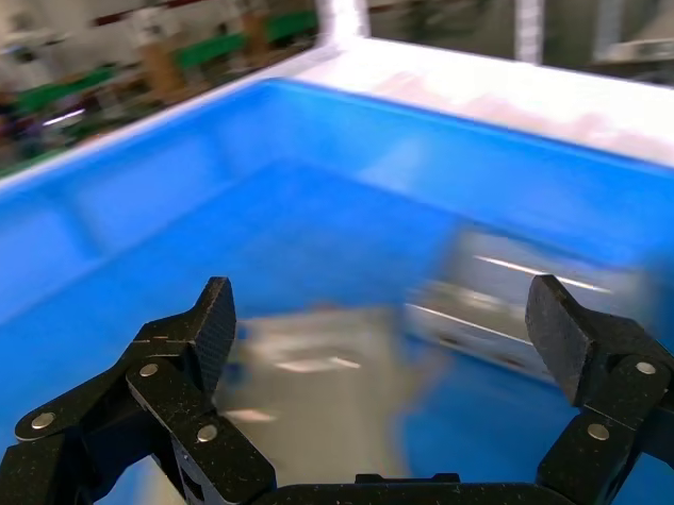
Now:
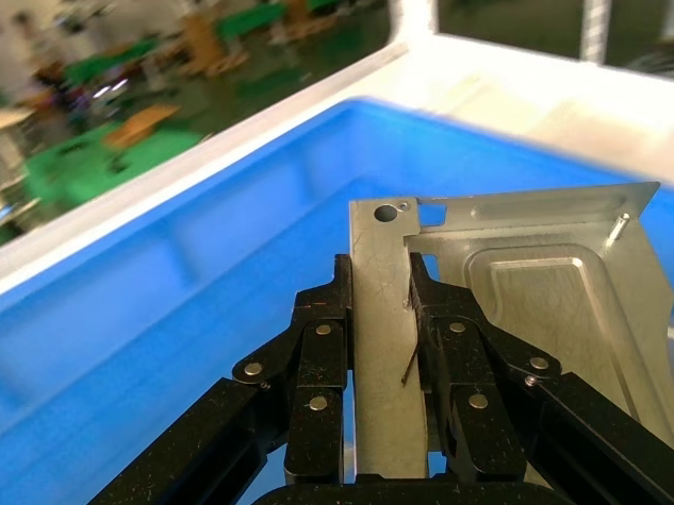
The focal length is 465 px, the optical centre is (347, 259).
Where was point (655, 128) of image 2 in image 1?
[577, 114]
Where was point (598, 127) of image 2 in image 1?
[525, 115]
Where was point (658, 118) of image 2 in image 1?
[580, 106]
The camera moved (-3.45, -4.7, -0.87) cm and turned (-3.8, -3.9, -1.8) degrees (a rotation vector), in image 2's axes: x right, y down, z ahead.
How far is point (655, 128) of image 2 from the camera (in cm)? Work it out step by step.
Match in image 1: (577, 114)
Lens distortion: small
With the camera's turn undone = (577, 114) rotated by (3.8, 3.9, 1.8) degrees = (629, 81)
Parallax in y = 81 - 128 = -47 px
Pixels from centre = 81 - 259 = -178 px
Depth = (focal length × move down - pixels from centre × move ahead) / parallax = (465 × (-4.7) - (-178) × (-0.87)) / (-47) = (-2185.5 - 154.86) / (-47) = -2340.36 / (-47) = 49.8 cm
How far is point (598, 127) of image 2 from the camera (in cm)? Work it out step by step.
Match in image 1: (525, 115)
Lens distortion: small
With the camera's turn undone = (525, 115) rotated by (3.8, 3.9, 1.8) degrees = (572, 82)
Parallax in y = 82 - 127 = -45 px
Pixels from centre = 82 - 259 = -177 px
Depth = (focal length × move down - pixels from centre × move ahead) / parallax = (465 × (-4.7) - (-177) × (-0.87)) / (-45) = (-2185.5 - 153.99) / (-45) = -2339.49 / (-45) = 52.0 cm
